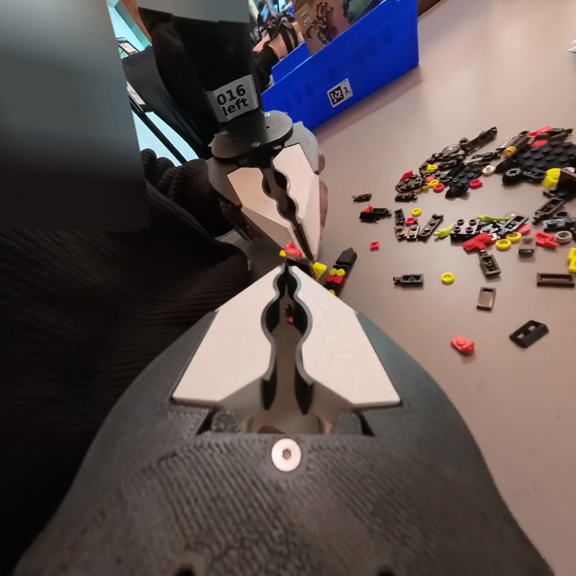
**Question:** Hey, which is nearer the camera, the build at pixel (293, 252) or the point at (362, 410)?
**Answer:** point at (362, 410)

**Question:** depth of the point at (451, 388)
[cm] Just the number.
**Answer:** 14.6

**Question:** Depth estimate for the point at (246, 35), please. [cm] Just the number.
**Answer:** 16.2

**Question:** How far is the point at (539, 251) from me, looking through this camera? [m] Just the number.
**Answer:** 0.161

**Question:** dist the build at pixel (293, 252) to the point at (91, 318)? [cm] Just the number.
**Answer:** 16.5

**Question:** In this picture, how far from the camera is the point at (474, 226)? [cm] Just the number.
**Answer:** 18.8

